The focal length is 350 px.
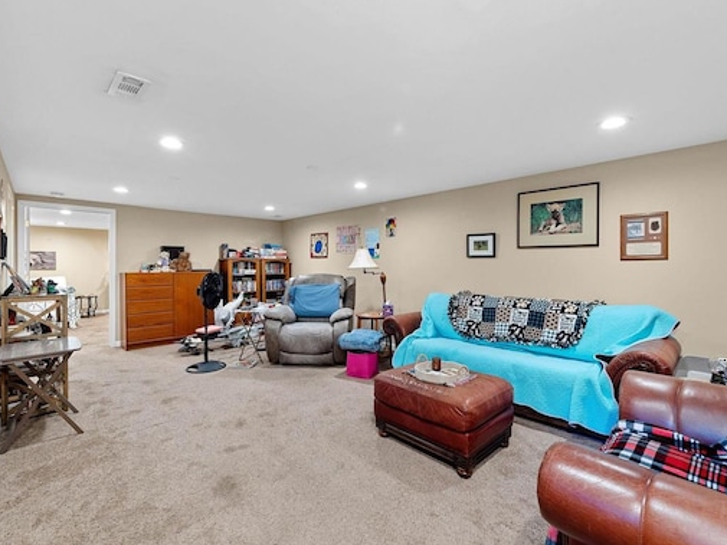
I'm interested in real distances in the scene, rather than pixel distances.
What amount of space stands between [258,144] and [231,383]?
2400 mm

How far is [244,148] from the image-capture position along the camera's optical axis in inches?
117

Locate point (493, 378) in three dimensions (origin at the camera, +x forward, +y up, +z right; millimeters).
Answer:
(2437, -742, 913)

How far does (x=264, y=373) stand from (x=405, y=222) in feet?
9.01

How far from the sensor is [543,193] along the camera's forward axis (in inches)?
143

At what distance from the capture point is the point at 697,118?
2.25 m

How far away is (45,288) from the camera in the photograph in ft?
11.4

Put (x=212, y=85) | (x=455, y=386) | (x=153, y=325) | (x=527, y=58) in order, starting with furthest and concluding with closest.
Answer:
(x=153, y=325) > (x=455, y=386) > (x=212, y=85) > (x=527, y=58)

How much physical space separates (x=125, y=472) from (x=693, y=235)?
4.41m

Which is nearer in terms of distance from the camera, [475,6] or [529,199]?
[475,6]

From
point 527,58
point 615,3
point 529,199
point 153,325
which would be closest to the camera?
point 615,3

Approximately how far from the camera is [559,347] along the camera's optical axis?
3041 mm

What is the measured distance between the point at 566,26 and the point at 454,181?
268cm

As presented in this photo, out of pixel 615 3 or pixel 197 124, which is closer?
pixel 615 3

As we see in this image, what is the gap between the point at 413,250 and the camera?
4.95 metres

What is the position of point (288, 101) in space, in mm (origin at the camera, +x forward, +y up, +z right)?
(2118, 1035, -444)

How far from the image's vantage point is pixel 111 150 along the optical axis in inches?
120

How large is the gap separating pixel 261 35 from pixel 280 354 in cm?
355

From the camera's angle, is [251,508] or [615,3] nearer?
[615,3]

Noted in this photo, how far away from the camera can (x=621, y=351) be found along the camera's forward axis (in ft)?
8.62

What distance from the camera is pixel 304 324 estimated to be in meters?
4.49

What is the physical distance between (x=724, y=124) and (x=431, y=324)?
2814 mm

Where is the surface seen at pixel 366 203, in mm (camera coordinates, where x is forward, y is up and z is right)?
(5493, 1089, 63)
